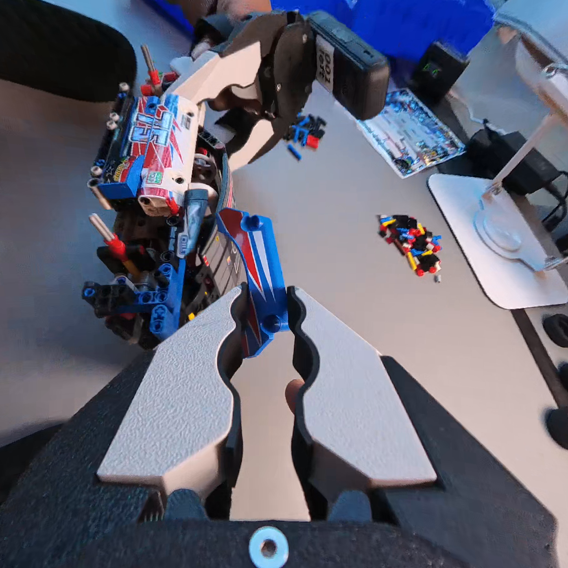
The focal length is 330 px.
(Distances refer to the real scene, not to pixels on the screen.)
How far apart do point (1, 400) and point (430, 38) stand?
84.2cm

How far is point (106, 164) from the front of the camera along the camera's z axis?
19.2cm

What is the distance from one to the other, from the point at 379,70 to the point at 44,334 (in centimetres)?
31.8

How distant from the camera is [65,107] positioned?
1.150 ft

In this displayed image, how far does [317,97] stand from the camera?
0.529m

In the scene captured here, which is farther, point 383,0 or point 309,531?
point 383,0

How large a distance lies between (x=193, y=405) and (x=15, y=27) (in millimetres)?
478

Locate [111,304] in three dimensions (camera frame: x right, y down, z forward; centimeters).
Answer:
(-8.5, 1.1, 15.7)

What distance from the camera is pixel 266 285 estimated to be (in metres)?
0.145

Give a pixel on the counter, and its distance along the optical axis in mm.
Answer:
(369, 300), 356 mm

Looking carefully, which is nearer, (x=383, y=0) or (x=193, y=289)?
(x=193, y=289)

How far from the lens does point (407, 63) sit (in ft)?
2.301

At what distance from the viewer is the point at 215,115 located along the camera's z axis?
43.0cm

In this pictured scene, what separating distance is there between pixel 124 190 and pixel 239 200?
190 millimetres

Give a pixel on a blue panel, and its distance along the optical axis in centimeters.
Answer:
(254, 280), 14.5 centimeters

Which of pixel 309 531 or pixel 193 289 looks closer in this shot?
pixel 309 531

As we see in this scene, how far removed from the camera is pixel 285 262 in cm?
34.4

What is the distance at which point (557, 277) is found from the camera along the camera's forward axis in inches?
19.46

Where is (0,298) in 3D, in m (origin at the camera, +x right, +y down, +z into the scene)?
(-0.212, 0.012, 0.234)
